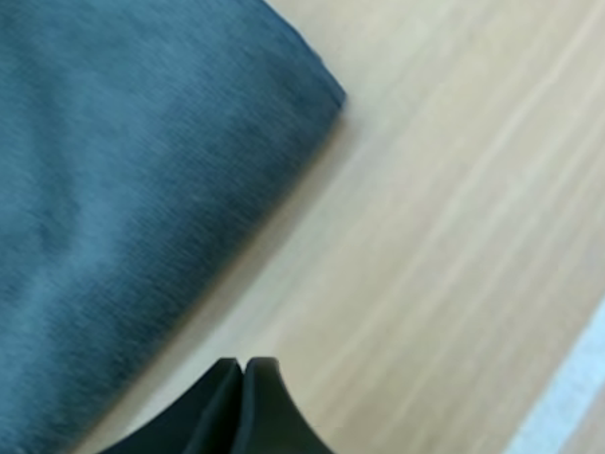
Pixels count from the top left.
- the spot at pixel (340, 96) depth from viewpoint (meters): 0.170
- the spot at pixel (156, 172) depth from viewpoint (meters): 0.166
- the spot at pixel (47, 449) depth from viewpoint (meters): 0.153
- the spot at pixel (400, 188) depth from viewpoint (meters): 0.167
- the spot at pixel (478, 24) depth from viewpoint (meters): 0.177
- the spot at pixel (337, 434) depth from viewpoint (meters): 0.151
